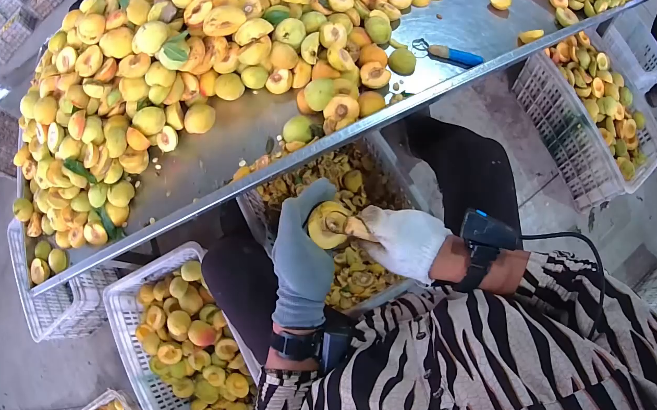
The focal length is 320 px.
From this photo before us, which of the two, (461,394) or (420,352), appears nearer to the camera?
(461,394)

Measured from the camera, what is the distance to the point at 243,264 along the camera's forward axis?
491 mm

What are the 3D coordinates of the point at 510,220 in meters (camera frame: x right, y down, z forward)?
(0.308, 0.030, 0.478)

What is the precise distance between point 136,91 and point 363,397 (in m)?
0.636

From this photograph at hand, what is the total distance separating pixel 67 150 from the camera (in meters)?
0.508

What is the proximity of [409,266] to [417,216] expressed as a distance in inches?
2.48

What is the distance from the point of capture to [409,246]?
366mm

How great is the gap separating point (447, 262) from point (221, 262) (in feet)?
1.145

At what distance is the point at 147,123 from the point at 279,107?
0.267m

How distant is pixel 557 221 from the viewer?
0.834 m

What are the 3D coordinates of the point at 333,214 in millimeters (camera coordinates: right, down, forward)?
(7, 12, 421)

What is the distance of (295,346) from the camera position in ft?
1.192

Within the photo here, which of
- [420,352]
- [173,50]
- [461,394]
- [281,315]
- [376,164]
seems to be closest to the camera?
[461,394]

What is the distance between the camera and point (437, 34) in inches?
23.64

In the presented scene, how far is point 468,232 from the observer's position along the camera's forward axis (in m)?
0.334

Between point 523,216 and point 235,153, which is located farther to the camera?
point 523,216

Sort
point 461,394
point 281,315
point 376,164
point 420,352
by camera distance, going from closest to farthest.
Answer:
1. point 461,394
2. point 420,352
3. point 281,315
4. point 376,164

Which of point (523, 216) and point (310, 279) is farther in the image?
point (523, 216)

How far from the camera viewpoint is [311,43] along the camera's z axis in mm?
531

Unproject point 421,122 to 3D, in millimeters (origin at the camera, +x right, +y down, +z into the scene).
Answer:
(254, -216, 819)

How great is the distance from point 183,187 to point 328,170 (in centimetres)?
38.3

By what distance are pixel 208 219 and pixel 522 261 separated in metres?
0.881

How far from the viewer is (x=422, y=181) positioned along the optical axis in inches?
36.50
